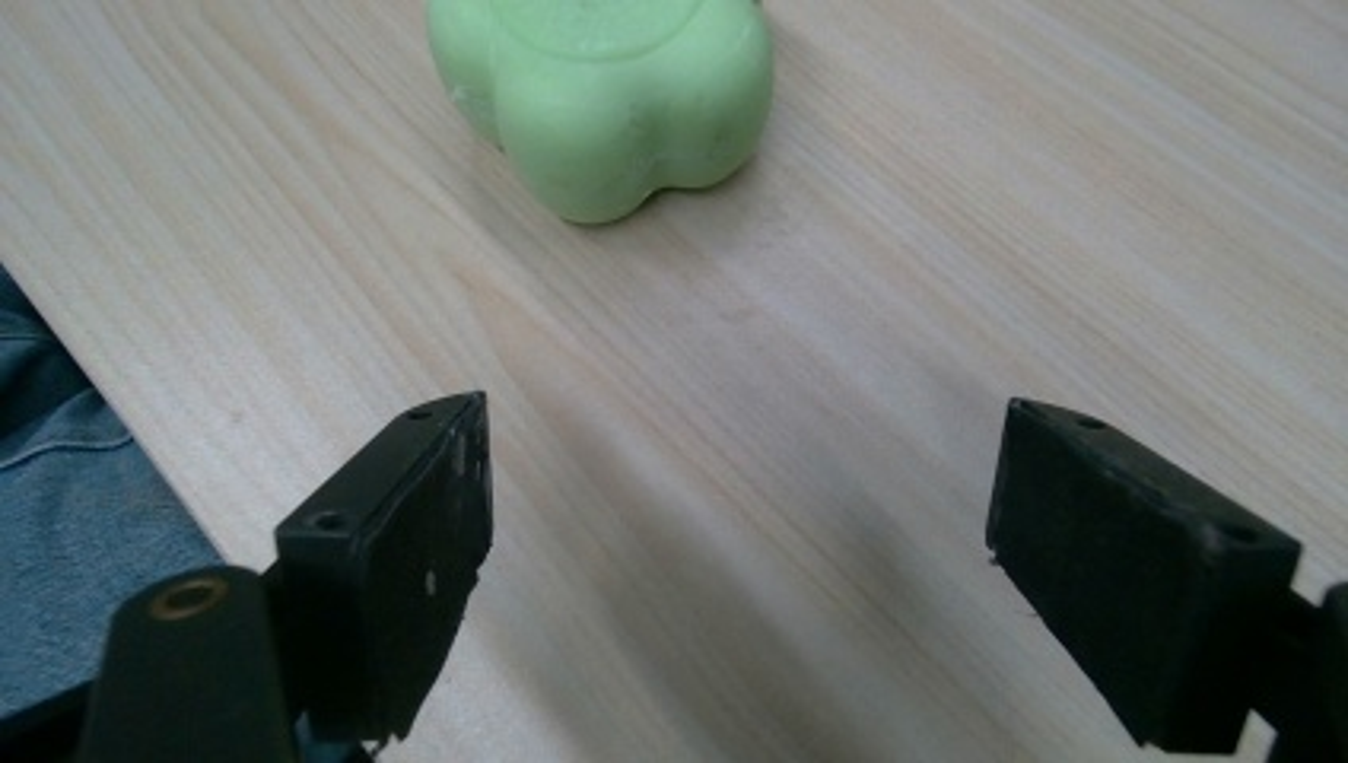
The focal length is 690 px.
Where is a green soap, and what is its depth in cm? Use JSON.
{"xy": [605, 100], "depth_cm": 11.6}
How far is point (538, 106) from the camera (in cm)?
11.6
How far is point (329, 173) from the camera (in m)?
0.151
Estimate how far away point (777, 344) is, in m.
0.138
